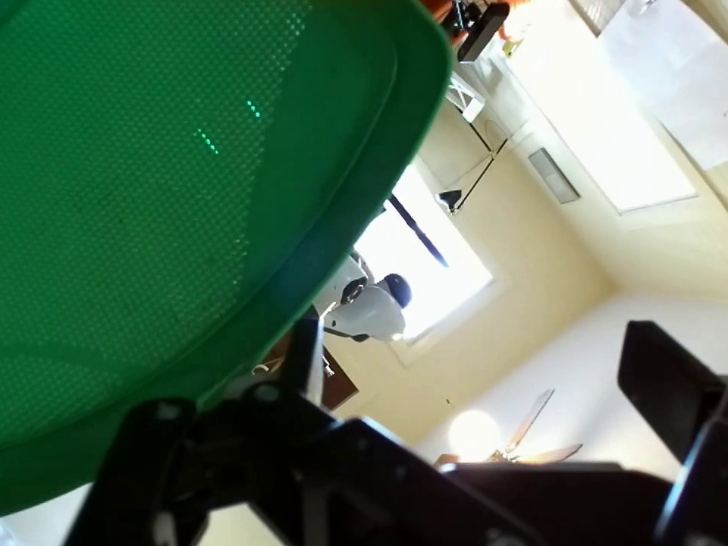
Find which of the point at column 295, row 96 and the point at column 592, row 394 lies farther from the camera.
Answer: Farther: the point at column 592, row 394
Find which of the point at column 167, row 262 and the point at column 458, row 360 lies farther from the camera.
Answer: Farther: the point at column 458, row 360
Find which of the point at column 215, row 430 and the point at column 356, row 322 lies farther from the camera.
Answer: Farther: the point at column 356, row 322
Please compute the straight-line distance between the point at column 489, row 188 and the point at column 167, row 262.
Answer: Around 4.69 m.
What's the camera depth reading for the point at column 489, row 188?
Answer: About 4.73 m from the camera.
